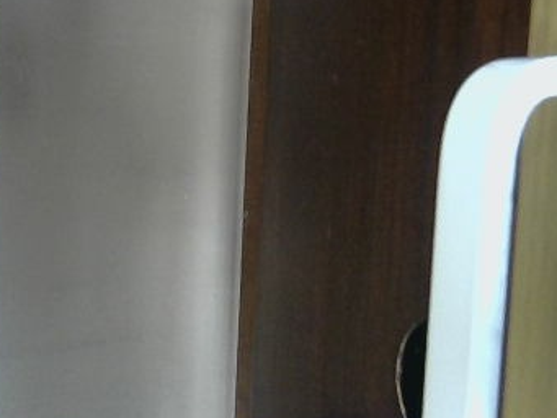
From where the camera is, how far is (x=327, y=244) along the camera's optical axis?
0.820 feet

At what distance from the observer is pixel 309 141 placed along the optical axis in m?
0.257

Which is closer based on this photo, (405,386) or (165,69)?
(405,386)

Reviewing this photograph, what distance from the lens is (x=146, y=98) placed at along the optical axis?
271 millimetres

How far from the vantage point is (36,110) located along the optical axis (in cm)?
25.1

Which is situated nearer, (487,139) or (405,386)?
(487,139)

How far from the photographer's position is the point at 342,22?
23.7 centimetres

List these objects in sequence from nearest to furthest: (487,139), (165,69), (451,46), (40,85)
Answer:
1. (487,139)
2. (451,46)
3. (40,85)
4. (165,69)

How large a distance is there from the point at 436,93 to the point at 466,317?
76mm

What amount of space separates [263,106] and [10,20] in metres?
0.095

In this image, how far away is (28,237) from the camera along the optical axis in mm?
255

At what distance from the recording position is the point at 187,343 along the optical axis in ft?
0.963

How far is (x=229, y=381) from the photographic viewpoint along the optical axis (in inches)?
12.05

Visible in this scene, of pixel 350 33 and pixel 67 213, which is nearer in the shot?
pixel 350 33

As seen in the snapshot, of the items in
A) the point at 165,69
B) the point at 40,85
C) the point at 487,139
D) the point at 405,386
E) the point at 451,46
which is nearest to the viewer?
the point at 487,139

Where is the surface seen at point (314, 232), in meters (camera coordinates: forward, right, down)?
(0.256, 0.012, 0.008)

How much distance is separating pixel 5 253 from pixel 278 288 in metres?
0.096

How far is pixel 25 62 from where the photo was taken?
0.246m

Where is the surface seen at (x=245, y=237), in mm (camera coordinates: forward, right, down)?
(298, -13, 11)

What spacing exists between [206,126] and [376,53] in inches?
3.35

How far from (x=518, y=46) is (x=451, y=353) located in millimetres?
73

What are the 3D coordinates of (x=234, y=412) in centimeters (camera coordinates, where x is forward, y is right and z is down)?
(30.9, -1.8, 8.2)

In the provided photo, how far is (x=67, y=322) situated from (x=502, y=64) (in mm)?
182
